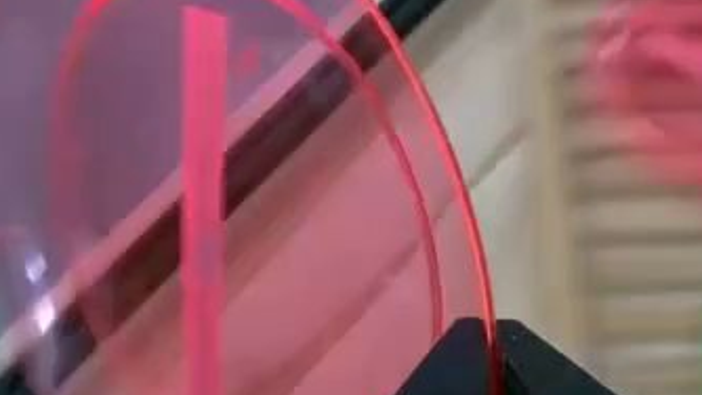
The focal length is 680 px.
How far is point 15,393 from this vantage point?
13.99 inches

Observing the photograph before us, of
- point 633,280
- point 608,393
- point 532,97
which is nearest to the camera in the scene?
point 608,393

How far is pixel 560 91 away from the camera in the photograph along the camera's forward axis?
0.383 metres

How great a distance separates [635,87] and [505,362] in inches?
13.76

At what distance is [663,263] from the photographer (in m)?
0.347

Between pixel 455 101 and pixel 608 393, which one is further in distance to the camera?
pixel 455 101

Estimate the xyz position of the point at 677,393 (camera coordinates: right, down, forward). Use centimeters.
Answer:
(16.4, 9.9, 32.0)

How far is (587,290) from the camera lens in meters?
0.346

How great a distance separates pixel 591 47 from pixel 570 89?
34 millimetres

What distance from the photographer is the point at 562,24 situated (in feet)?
1.367

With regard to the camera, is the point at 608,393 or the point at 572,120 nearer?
the point at 608,393

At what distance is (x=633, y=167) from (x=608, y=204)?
0.028 metres

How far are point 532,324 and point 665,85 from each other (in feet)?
0.545

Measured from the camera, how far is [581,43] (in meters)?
0.409

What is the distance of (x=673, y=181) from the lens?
363 mm

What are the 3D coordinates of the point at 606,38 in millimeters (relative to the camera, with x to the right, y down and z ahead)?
(157, -98, 407)

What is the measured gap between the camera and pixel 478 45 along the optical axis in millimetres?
418

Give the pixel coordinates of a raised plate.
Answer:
[211,227]
